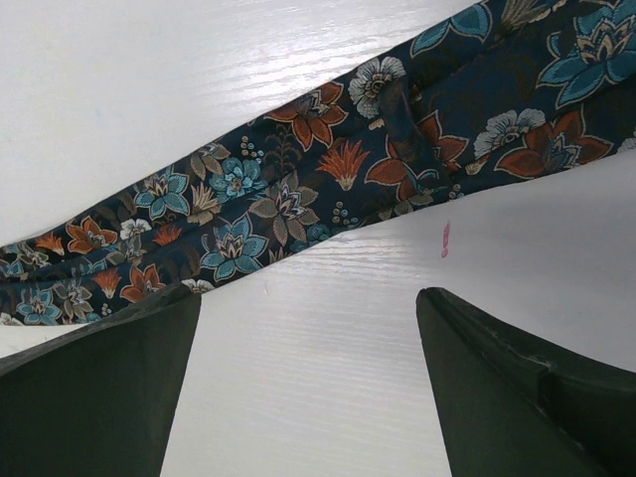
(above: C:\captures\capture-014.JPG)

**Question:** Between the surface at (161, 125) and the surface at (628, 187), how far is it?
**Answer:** 208 mm.

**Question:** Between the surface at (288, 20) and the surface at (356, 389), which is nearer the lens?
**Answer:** The surface at (288, 20).

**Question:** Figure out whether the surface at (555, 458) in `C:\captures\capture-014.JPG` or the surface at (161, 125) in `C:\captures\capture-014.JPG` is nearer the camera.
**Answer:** The surface at (555, 458) in `C:\captures\capture-014.JPG`.

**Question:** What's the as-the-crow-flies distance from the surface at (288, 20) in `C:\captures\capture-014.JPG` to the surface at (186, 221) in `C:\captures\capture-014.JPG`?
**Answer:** 113 mm.

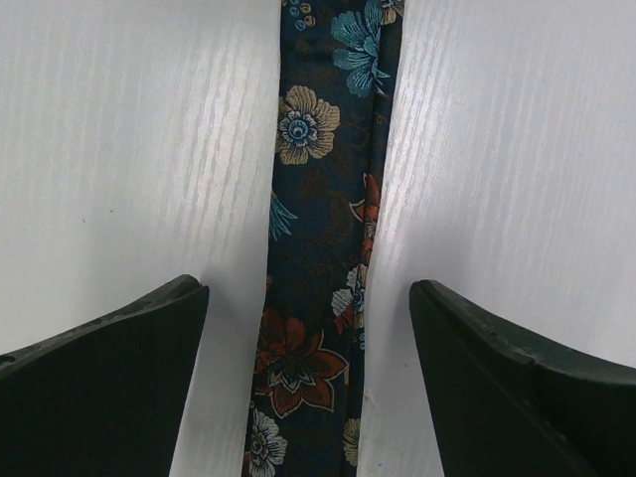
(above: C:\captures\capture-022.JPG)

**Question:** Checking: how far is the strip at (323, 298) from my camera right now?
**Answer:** 145 mm.

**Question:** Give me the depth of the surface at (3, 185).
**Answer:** 157 mm.

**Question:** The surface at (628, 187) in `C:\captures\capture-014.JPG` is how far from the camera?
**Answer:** 158 mm.

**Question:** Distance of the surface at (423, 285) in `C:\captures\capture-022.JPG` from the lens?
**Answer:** 140 mm.

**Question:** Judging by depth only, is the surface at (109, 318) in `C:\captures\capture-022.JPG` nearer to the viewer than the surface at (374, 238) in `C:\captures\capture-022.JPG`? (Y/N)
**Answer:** Y.

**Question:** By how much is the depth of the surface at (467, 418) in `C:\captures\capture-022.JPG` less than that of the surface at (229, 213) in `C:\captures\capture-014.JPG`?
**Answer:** 112 mm.

